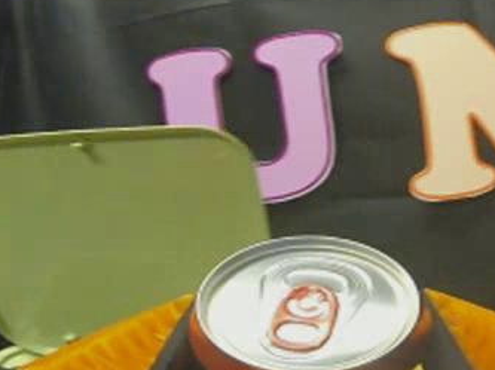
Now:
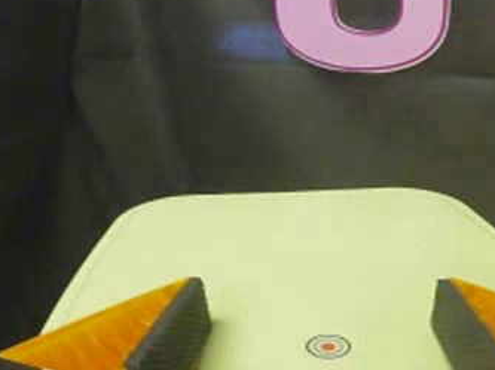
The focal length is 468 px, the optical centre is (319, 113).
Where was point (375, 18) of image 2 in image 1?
[263, 148]
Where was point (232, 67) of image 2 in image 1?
hidden
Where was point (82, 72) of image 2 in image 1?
out of view
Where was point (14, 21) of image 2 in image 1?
out of view
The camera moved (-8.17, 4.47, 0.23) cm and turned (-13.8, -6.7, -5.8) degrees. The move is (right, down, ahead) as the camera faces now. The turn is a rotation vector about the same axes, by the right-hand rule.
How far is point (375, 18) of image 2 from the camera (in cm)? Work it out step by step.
In image 1: (263, 148)
Lens distortion: too large to triangulate
Depth by eye ≈ 67.0 cm
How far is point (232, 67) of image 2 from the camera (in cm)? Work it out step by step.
In image 1: hidden, so can't triangulate
Depth by eye ≈ 79.4 cm
